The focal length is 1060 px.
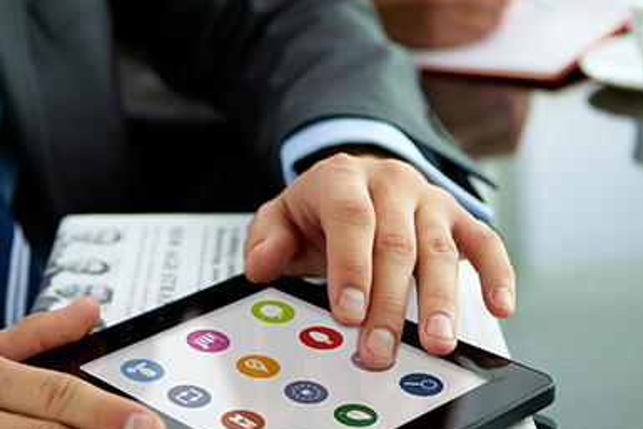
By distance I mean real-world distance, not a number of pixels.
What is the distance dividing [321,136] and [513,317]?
0.26m

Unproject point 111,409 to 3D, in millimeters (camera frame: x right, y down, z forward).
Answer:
(-100, 93, 505)

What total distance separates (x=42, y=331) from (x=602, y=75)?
0.65 meters

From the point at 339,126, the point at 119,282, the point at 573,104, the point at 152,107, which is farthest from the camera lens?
the point at 152,107

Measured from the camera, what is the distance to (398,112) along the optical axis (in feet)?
2.76

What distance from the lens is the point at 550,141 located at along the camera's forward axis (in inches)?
36.5

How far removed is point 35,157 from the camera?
1062mm

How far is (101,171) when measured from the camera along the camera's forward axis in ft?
3.79

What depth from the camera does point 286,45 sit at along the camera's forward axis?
103 centimetres

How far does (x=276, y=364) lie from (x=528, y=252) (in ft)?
0.82

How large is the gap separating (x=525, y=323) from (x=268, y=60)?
0.48 meters

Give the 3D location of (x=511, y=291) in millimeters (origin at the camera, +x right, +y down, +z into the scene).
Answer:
(113, 45, 630)

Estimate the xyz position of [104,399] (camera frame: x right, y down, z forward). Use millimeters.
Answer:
(-105, 89, 512)

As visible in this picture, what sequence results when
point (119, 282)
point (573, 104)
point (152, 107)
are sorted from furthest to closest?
point (152, 107)
point (573, 104)
point (119, 282)

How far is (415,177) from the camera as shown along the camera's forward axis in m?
0.72

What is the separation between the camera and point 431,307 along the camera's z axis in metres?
0.59

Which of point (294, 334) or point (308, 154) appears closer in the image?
point (294, 334)

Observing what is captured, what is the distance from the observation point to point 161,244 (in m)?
0.75

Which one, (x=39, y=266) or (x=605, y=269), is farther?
(x=39, y=266)

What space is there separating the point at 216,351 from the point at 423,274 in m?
0.14

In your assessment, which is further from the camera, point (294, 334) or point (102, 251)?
point (102, 251)

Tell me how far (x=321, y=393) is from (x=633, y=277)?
264 millimetres

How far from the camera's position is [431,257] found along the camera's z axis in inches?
25.3
